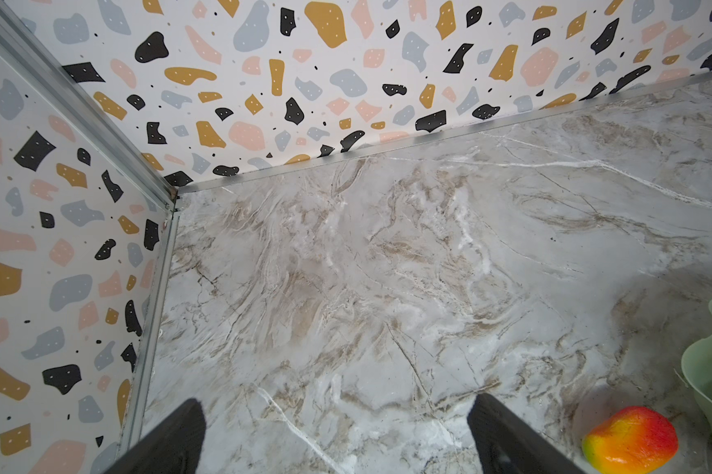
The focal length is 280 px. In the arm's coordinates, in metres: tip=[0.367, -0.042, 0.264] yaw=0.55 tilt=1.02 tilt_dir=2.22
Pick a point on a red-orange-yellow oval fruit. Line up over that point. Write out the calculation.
Red-orange-yellow oval fruit: at (632, 444)
Where the gripper would land: (369, 428)
Error right in the picture ~ 0.233 m
Error up in the picture ~ -0.014 m
Picture right, in the arm's axes = (cos(yaw), sin(yaw)) = (cos(0.55), sin(0.55)) = (0.853, 0.523)
Picture up, in the arm's axes = (-sin(yaw), cos(yaw)) = (-0.523, 0.853)
Move = error right * picture right + error up * picture up = 0.233 * (0.853, 0.523) + (-0.014) * (-0.523, 0.853) = (0.206, 0.110) m
Goal = tip + move = (0.367, -0.042) + (0.206, 0.110) = (0.573, 0.068) m
Distance to move = sqrt(0.206**2 + 0.110**2) = 0.234 m
Lined up before moving (within 0.02 m)? 0.234 >= 0.02, so no
